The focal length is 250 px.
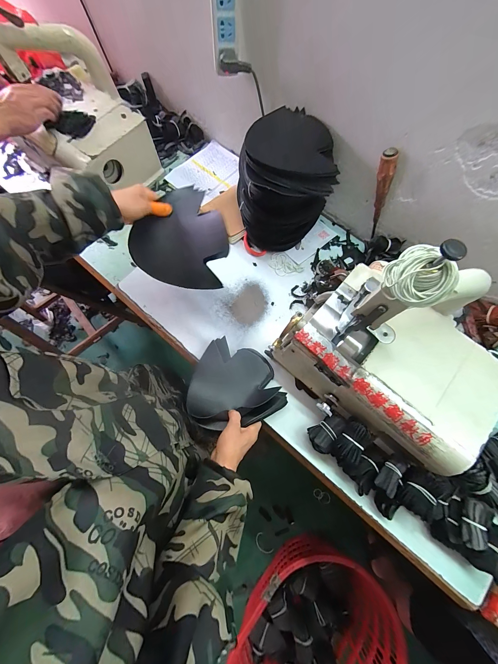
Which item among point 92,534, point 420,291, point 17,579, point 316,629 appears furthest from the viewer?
point 316,629

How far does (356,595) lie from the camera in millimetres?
994

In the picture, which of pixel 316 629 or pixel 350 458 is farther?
pixel 316 629

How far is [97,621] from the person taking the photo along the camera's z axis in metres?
0.171

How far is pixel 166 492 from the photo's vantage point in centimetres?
29.1

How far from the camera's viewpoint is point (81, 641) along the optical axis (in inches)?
6.35

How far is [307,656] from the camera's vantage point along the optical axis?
924mm

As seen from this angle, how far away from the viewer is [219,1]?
0.435 metres

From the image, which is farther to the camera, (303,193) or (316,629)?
(316,629)

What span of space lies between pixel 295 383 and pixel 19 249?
526 mm

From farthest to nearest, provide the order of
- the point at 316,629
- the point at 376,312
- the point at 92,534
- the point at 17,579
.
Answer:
the point at 316,629 → the point at 376,312 → the point at 92,534 → the point at 17,579

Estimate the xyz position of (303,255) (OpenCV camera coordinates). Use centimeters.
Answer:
(14.7, -20.7, 65.9)

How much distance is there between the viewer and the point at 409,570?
2.728ft

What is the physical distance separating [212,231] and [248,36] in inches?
15.45

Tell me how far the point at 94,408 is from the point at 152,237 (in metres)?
0.332

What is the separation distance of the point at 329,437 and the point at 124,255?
66.2 cm

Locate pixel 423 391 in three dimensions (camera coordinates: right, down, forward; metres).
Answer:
(0.297, 0.101, 0.418)

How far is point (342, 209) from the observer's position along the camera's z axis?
26.14 inches

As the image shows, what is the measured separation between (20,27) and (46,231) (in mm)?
516

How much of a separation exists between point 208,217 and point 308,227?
314 millimetres

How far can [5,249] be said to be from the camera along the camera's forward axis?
1.038ft

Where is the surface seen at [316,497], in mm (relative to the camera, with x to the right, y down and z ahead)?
(317, 779, 1156)

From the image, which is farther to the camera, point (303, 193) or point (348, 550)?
point (348, 550)
